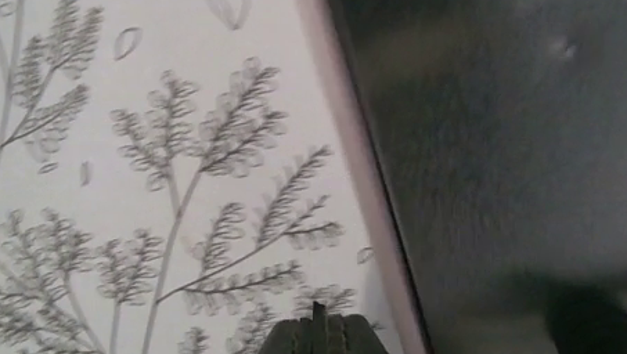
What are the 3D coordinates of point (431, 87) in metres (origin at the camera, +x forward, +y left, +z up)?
(0.112, -0.022, 0.017)

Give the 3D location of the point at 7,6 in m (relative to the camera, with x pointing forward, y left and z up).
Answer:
(0.114, 0.060, 0.033)

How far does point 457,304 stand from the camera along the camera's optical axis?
0.408 ft

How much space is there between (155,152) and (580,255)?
0.087 m

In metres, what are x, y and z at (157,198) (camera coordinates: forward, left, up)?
(0.124, 0.033, -0.004)

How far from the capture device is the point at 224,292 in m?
0.130

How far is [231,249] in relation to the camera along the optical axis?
127 millimetres

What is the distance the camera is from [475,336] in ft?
0.412

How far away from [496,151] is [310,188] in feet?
0.122

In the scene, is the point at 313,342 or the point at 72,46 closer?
the point at 313,342

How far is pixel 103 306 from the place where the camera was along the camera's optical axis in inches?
5.25

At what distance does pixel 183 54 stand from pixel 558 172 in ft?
0.249

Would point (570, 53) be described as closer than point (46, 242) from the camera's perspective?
Yes

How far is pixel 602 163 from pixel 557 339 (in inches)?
1.48

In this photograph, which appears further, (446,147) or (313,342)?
(446,147)

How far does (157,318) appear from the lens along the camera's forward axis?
0.133 metres

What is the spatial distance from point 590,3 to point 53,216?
0.115 metres

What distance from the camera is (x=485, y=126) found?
4.46 inches

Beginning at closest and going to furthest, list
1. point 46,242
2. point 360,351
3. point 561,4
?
point 360,351 < point 561,4 < point 46,242

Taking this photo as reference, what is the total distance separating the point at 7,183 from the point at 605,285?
124 mm

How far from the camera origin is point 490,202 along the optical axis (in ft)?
0.385

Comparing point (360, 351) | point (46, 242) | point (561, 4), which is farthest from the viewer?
point (46, 242)

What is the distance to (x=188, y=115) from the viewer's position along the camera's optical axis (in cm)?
11.8
